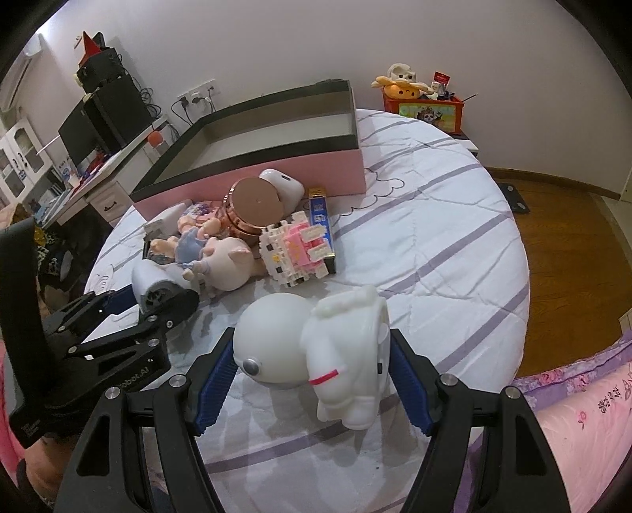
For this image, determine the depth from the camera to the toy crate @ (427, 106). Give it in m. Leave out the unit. 0.715
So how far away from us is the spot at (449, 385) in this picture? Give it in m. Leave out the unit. 0.067
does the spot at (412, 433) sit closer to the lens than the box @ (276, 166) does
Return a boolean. True
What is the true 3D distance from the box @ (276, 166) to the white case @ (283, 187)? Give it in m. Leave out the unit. 0.024
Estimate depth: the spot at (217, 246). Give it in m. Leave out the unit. 0.161
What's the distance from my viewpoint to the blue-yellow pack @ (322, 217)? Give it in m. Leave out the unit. 0.183
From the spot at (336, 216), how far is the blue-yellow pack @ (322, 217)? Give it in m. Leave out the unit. 0.025
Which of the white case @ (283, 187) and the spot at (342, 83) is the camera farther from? spot at (342, 83)
